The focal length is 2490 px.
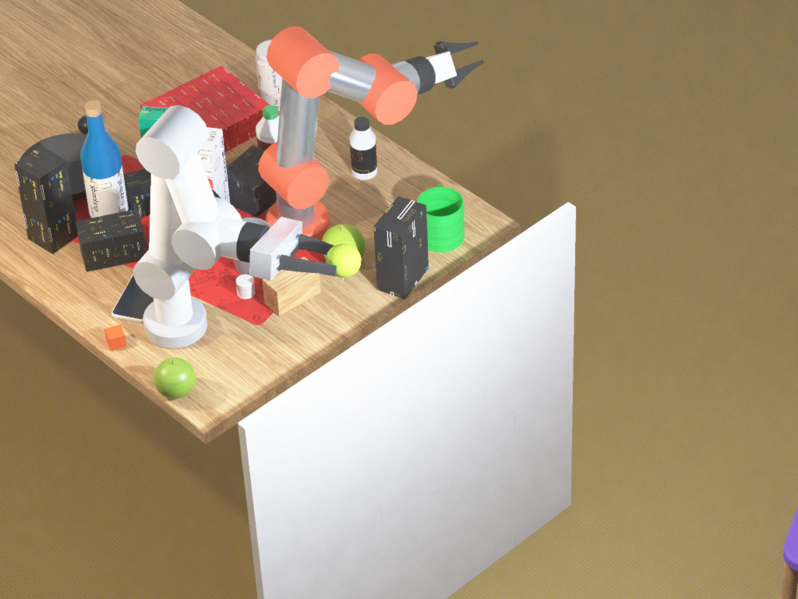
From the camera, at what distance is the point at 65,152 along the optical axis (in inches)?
197.64

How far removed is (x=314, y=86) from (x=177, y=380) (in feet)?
1.96

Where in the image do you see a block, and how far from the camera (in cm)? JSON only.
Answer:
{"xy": [115, 337], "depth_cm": 460.8}

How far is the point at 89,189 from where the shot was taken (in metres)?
4.79

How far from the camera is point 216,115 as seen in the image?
503.2cm

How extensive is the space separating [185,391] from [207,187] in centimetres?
39.2

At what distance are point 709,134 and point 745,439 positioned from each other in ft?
3.41

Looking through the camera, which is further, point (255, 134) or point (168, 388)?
point (255, 134)

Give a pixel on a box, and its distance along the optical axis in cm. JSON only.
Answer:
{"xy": [401, 247], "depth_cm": 461.1}

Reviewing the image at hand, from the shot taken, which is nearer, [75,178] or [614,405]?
[75,178]

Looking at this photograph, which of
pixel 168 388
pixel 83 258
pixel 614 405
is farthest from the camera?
pixel 614 405

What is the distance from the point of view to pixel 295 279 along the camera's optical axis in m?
4.66

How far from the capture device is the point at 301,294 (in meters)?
4.69

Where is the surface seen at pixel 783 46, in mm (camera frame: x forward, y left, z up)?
(6392, -989, 650)

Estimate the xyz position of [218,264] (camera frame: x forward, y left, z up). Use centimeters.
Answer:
(479.1, 34.8, 6.8)

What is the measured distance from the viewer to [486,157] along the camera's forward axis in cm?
611.0

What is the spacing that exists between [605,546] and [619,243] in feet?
3.10

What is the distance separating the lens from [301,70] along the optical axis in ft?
14.90

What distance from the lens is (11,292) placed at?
19.071 ft
